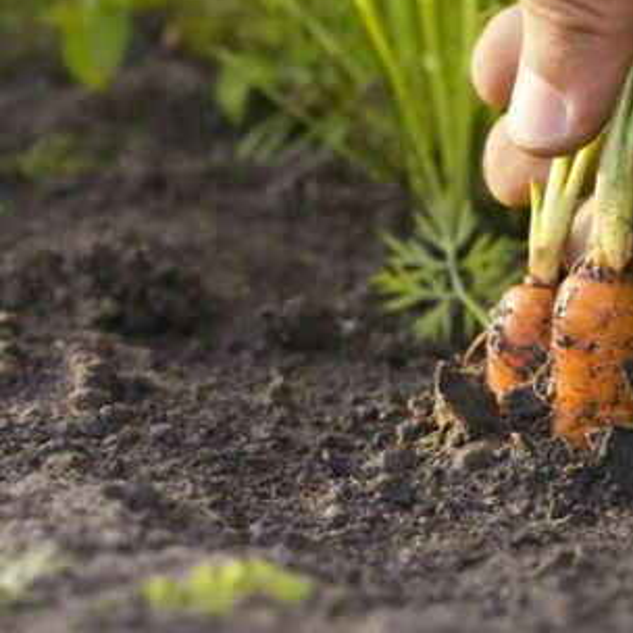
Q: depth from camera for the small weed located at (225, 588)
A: approx. 18.2 inches
